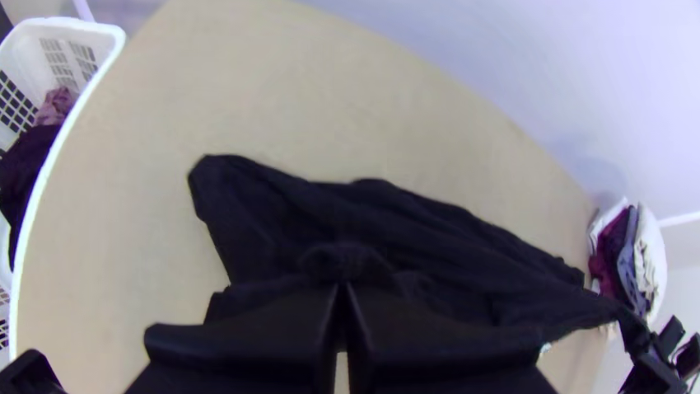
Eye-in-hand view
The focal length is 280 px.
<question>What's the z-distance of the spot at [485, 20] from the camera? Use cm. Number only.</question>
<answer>34.3</answer>
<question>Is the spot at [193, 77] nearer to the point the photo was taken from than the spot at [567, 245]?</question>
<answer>Yes.</answer>
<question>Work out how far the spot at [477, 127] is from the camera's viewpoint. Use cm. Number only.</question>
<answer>39.6</answer>
